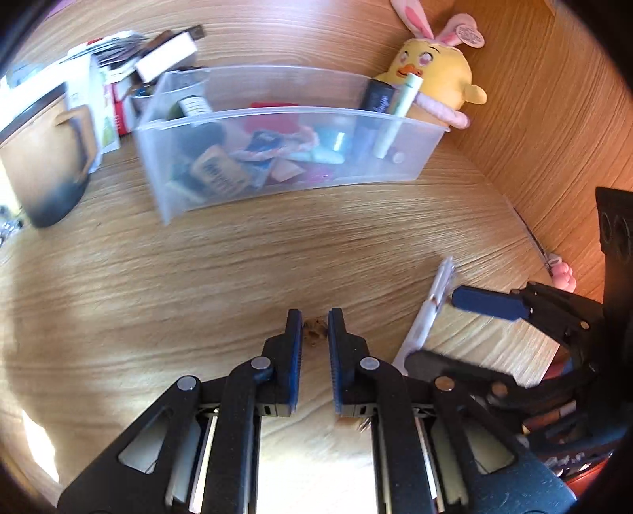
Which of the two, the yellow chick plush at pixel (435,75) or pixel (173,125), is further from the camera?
yellow chick plush at pixel (435,75)
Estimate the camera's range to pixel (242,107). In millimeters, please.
244
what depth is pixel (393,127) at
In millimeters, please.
170
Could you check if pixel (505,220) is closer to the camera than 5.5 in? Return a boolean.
false
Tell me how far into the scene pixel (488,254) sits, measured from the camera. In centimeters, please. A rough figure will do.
21
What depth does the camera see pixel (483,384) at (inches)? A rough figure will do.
3
